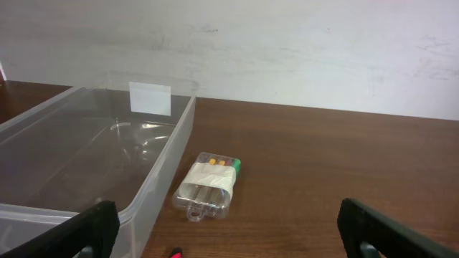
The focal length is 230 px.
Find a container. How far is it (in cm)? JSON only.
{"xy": [203, 194], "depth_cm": 32.3}
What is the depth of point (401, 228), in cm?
6.7
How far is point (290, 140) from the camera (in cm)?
48.3
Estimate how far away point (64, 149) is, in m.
0.377
